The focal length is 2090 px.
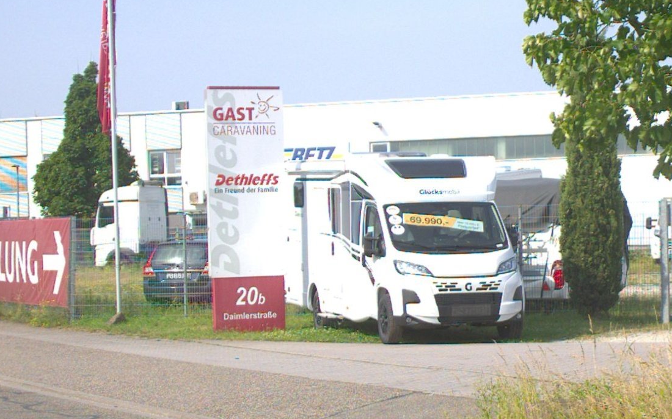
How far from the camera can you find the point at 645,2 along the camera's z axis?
429 inches

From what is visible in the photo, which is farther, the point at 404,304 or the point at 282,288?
the point at 282,288

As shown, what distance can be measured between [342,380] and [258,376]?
5.66 feet

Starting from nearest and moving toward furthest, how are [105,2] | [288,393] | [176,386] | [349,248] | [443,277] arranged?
[288,393], [176,386], [443,277], [349,248], [105,2]

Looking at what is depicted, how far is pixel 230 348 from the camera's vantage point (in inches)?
1190

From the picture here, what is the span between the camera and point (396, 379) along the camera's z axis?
75.3 feet

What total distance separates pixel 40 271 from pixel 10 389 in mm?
18383

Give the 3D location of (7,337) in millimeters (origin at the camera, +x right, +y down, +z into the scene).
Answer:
(-5683, 2206, 36419)

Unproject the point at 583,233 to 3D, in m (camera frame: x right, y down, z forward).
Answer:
(4.11, 0.39, 34.62)

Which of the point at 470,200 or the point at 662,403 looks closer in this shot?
the point at 662,403

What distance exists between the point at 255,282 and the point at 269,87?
10.3 feet

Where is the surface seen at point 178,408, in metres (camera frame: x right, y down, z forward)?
(-1.57, 1.98, 20.95)

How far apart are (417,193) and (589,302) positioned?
591 cm

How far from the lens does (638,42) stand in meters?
11.9

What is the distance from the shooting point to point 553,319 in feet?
114

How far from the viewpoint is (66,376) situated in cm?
2647

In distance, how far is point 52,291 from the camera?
4221 centimetres

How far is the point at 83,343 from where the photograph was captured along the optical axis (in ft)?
110

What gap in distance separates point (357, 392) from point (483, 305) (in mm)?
8623

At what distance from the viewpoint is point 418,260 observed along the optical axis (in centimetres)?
2997

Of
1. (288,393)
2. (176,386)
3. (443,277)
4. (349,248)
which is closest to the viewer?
(288,393)

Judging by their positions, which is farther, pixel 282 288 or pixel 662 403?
pixel 282 288

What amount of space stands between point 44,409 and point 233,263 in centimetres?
1217
